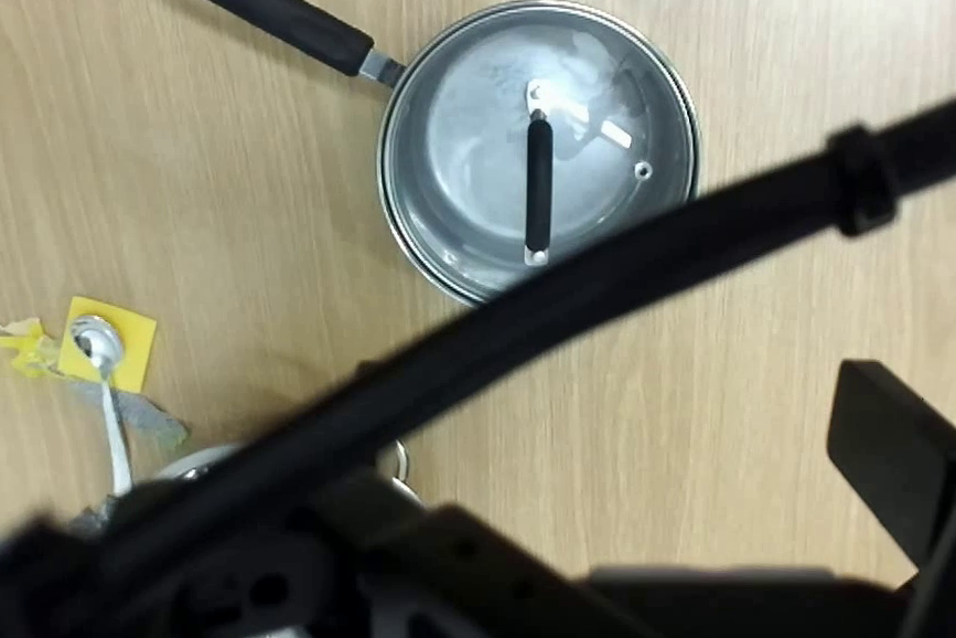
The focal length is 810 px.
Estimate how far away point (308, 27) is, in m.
0.402
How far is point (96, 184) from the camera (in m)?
0.552
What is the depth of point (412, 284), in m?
0.572
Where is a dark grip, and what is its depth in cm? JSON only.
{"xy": [538, 134], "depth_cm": 39.0}
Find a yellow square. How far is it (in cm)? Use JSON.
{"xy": [131, 323], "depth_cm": 58.8}
